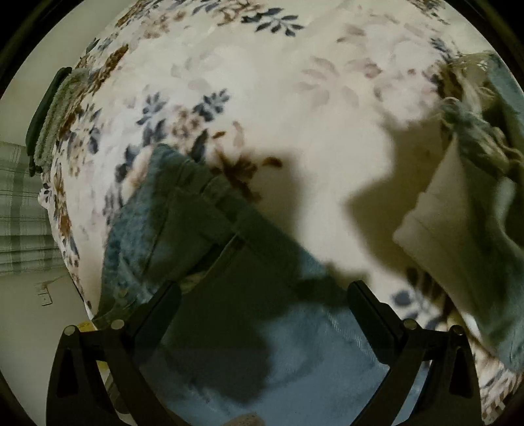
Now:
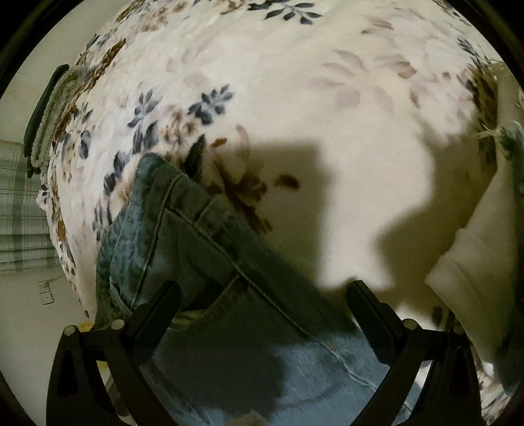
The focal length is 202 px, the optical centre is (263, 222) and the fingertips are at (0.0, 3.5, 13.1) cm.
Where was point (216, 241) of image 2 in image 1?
[218, 208]
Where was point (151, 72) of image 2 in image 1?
[157, 76]
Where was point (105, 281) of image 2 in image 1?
[113, 262]
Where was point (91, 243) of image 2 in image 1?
[101, 228]
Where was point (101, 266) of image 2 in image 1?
[111, 246]
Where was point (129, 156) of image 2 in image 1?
[139, 148]
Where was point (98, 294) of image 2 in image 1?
[104, 277]
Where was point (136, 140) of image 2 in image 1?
[145, 135]
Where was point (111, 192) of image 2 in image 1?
[123, 179]
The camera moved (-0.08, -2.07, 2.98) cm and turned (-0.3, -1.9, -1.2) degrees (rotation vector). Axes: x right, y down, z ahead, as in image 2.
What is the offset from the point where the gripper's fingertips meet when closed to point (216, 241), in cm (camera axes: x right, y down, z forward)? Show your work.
Same point in image 1: (218, 208)
Lens distortion: small
Corrected for the turn = (218, 208) rotated by (0.3, 1.9, 1.2) degrees = (225, 206)
Disparity in y = 206 - 241 = -35 px
Pixels from centre = 206 - 222 = -16 px
Depth = (focal length * move down - pixels from centre * move ahead) / disparity = (202 * (-2.07) - (-16) * 2.98) / (-35) = (-418.14 - (-47.68)) / (-35) = -370.46 / (-35) = 10.6 cm
Right of the camera = (x - centre x) * depth / focal length = (216 - 263) * 10.6 / 202 = -2.5 cm
Down from the camera = (y - centre y) * depth / focal length = (241 - 222) * 10.6 / 202 = 1.0 cm
Offset = (right, down, depth) - fingertips = (-2.5, 1.0, 10.6) - (0.0, 3.5, 13.1) = (-2.5, -2.5, -2.5) cm
Would closing now pinch that exact spot? no
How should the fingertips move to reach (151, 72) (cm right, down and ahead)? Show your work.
Same point in image 1: (157, 76)
Lens distortion: too large to triangulate
Depth by eye: about 14.0 cm
Right of the camera: about -11.6 cm
Down from the camera: about -15.6 cm
Offset = (right, down, depth) - fingertips = (-11.6, -15.6, 14.0) - (0.0, 3.5, 13.1) = (-11.6, -19.1, 0.9) cm
Would closing now pinch that exact spot? no
